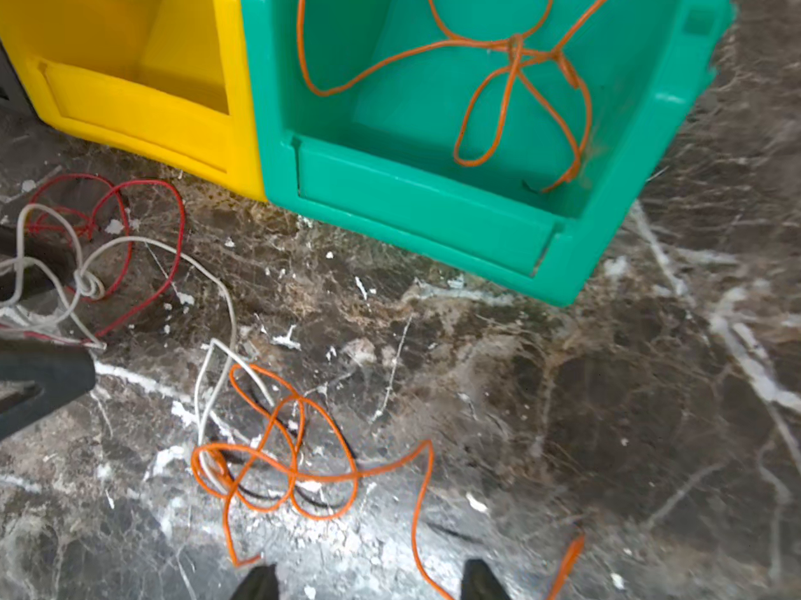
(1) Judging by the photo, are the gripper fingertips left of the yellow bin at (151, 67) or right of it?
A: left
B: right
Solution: B
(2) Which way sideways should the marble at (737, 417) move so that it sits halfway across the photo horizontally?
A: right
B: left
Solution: B
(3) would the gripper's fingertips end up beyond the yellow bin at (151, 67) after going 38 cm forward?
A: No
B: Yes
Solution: B
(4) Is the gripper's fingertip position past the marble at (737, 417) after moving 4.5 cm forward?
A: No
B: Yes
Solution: A
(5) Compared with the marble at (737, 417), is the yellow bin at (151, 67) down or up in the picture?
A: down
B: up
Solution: B
